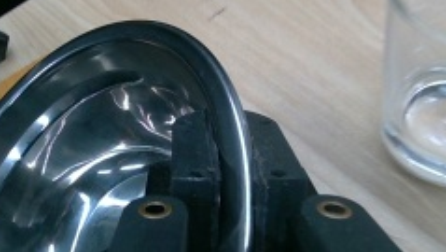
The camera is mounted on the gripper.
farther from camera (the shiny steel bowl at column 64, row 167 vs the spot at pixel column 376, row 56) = spot at pixel column 376, row 56
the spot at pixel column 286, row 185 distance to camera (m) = 0.079
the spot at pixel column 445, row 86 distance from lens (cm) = 14.1
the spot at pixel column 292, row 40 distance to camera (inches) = 10.1
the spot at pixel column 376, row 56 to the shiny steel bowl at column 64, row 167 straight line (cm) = 17.7
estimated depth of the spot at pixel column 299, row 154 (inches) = 8.2
